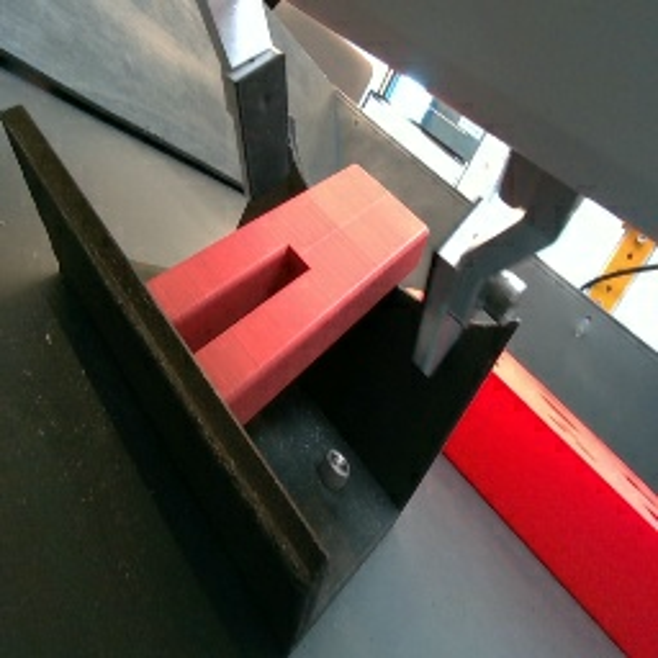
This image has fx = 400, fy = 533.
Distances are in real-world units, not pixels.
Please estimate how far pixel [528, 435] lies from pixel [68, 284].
The estimated distance from pixel [68, 284] to pixel [528, 435] is 23.3 centimetres.
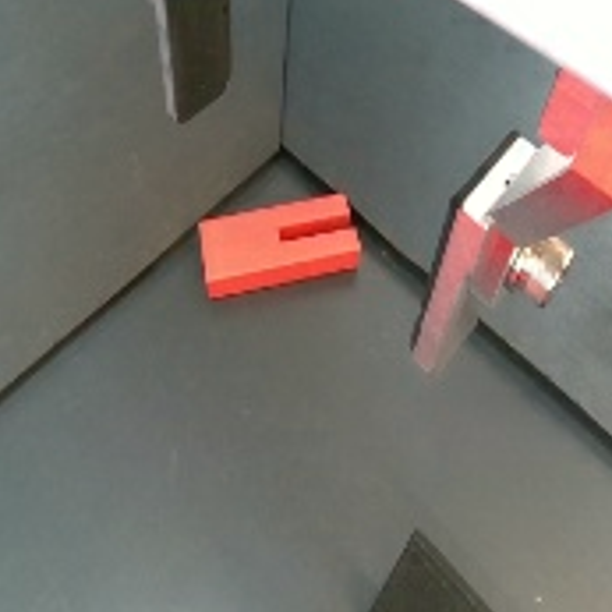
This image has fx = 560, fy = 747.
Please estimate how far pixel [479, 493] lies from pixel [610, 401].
The estimated distance from pixel [610, 401] to pixel [479, 493] is 8.3 centimetres.
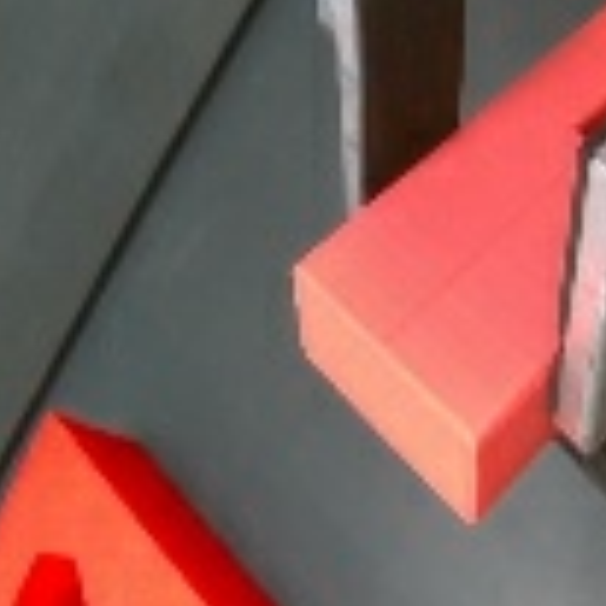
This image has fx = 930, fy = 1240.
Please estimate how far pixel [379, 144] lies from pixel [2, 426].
The estimated distance from pixel [2, 426] to pixel [379, 144] is 32.1 centimetres.
